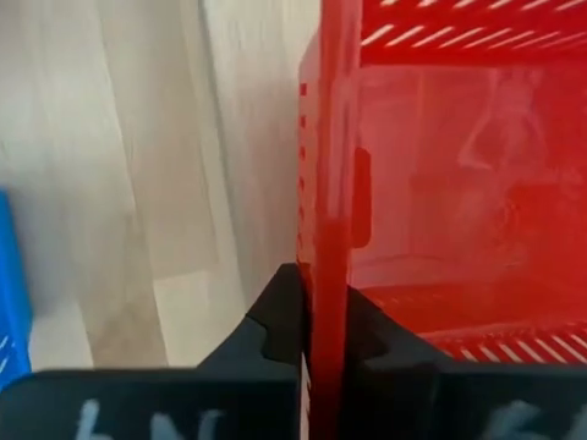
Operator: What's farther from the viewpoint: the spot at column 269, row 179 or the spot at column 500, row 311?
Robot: That would be the spot at column 269, row 179.
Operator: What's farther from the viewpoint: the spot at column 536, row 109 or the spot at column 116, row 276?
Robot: That would be the spot at column 116, row 276.
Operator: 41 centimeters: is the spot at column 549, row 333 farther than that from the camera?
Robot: Nope.
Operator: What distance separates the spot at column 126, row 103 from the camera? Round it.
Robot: The camera is 23 centimeters from the spot at column 126, row 103.
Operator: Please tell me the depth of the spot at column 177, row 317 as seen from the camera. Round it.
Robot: 27 centimeters, roughly.
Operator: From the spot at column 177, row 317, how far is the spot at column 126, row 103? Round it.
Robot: Somewhere around 14 centimeters.
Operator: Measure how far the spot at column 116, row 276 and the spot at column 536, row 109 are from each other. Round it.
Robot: Around 25 centimeters.
